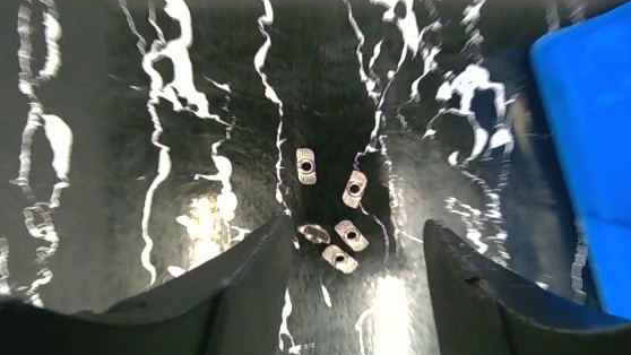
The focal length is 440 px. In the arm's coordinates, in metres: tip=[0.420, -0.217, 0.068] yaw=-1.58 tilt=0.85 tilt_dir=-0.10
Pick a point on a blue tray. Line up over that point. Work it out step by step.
Blue tray: pixel (629, 79)
Where the gripper would land: (346, 215)
Gap right in the picture ≈ 0.090 m
Gap up in the picture ≈ 0.053 m
Picture right, in the arm's axes = (cos(yaw), sin(yaw)) = (cos(-1.58), sin(-1.58)) = (-0.009, -1.000)
Picture up, in the arm's axes = (-sin(yaw), cos(yaw)) = (1.000, -0.009)
Move = gap right × picture right + gap up × picture up = 0.090 × (-0.009, -1.000) + 0.053 × (1.000, -0.009) = (0.052, -0.090) m
Goal = tip + move = (0.420, -0.217) + (0.052, -0.090) = (0.472, -0.307) m
Distance to move = √(0.052² + (-0.090)²) = 0.104 m
Lined up before the move (within 0.02 m)? 0.104 ≥ 0.02, so no
